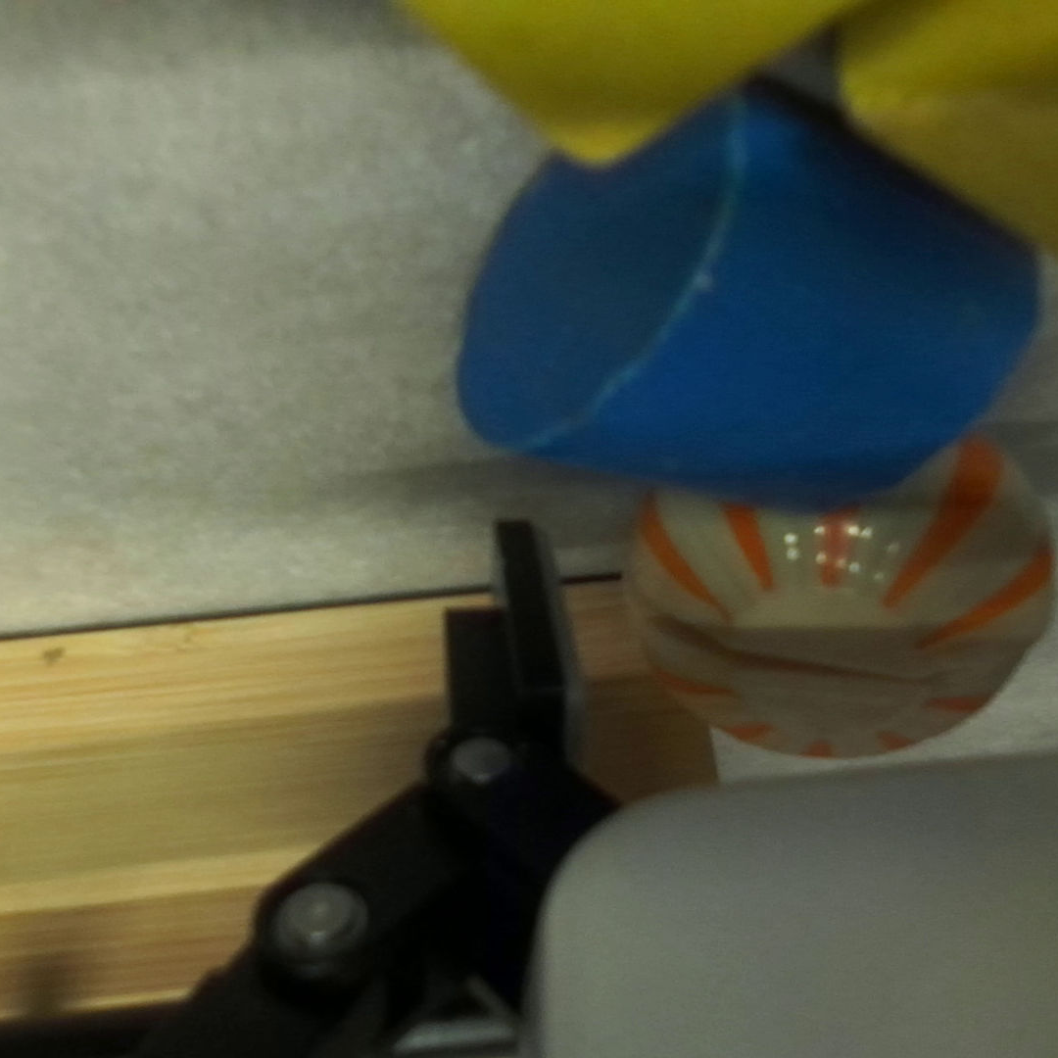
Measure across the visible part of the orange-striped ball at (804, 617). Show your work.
Actual span ~ 5.2 cm
Edges: (642, 646), (1053, 573)
Span in pixels = sqrt((1053 - 642)**2 + (646 - 573)**2) = 417 px
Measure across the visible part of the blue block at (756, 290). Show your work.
Actual span ~ 5.2 cm
Edges: (496, 235), (1026, 347)
Span in pixels = sqrt((1026 - 496)**2 + (347 - 235)**2) = 542 px
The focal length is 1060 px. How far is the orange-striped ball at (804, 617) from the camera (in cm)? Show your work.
Depth = focal length * actual span / span in pixels = 1060 * 5.2 / 417 = 13.2 cm
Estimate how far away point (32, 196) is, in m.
0.10
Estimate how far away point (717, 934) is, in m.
0.07
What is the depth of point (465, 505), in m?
0.17
